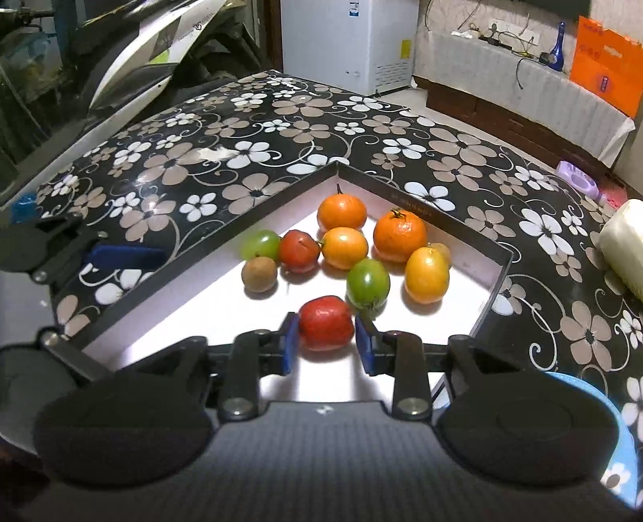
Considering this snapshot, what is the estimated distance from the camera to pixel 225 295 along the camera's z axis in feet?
0.71

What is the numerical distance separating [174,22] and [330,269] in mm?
1083

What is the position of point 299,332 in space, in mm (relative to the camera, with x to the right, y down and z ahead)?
(-11, 35, 145)

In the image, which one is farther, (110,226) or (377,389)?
(110,226)

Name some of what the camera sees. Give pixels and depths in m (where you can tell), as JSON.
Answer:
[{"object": "shallow black-rimmed box", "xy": [489, 281]}, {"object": "small orange fruit", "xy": [344, 247], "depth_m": 0.210}]

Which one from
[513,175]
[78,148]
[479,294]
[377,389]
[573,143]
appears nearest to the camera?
[377,389]

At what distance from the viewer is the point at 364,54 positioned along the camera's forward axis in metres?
1.44

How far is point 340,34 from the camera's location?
143.4 centimetres

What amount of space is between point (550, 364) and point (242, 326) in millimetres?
234

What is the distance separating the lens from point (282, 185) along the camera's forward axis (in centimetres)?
31.1

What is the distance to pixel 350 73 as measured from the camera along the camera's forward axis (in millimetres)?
1592

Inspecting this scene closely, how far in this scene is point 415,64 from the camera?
1771mm

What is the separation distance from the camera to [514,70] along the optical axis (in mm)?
1048

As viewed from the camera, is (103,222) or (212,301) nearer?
(212,301)

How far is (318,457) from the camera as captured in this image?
0.04 metres

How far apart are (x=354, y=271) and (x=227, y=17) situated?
4.103 feet

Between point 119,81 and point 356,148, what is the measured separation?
3.071 ft

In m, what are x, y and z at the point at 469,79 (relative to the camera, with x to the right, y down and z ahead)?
(0.817, -0.992, 1.278)
